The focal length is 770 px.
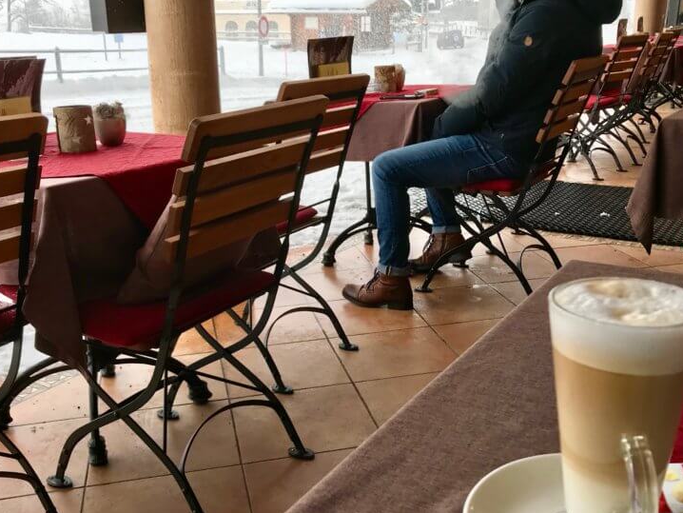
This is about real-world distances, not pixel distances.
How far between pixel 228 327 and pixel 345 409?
77 centimetres

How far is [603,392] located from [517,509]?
11cm

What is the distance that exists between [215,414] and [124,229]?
0.52 m

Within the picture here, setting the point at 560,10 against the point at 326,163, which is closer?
the point at 326,163

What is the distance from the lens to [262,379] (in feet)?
8.34

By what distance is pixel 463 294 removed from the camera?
3281mm

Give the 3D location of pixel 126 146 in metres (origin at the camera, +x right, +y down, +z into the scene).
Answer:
(-0.60, -0.31, 2.16)

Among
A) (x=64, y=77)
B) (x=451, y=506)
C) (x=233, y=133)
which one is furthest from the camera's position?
(x=64, y=77)

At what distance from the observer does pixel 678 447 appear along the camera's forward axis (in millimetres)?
582

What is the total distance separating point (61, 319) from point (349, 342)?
1.30 metres

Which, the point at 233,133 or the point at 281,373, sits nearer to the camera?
the point at 233,133

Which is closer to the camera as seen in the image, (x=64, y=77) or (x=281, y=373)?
(x=281, y=373)

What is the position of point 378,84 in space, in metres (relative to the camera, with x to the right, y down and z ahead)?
(0.16, -0.76, 3.46)

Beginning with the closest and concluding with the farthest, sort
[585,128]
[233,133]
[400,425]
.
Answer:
[400,425] → [233,133] → [585,128]

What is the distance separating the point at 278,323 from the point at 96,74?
277 centimetres

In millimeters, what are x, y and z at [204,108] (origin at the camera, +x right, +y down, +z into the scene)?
(-617, -661, 3489)

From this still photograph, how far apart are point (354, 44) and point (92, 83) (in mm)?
2977

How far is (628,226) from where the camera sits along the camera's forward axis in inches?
167

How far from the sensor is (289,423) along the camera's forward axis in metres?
2.04

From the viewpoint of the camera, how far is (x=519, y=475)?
0.51m

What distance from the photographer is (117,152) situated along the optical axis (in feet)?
6.76

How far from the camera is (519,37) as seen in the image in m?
2.89

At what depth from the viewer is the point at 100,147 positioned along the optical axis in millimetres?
2164
